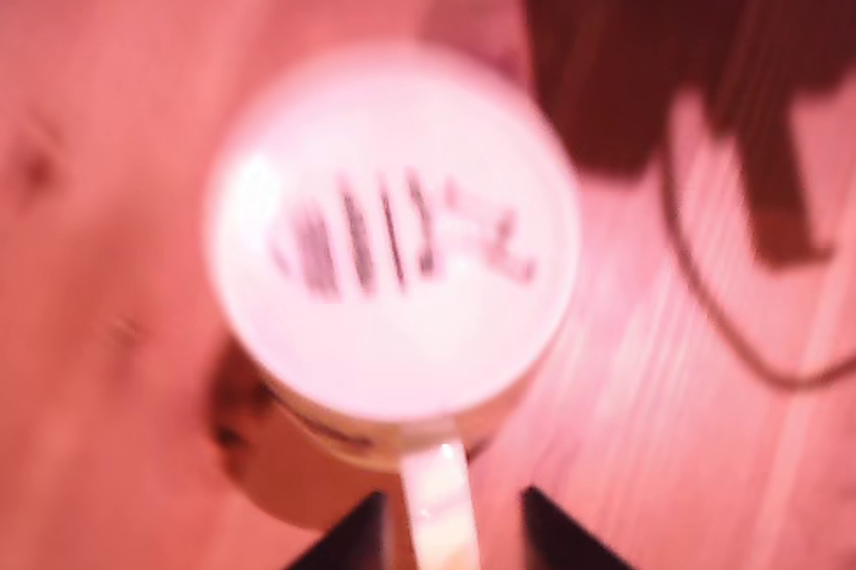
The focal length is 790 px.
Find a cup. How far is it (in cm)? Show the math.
Position in the image: (392, 231)
Edge pixels: (205, 242), (543, 355)
Size in pixels = √((543 - 205)² + (355 - 242)²) = 356 px
Physical size ≈ 7.0 cm
Depth = focal length × physical size / size in pixels = 790 × 7.0 / 356 = 15.5 cm
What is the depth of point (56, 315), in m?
0.231
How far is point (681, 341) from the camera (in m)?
0.235
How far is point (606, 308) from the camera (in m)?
0.236
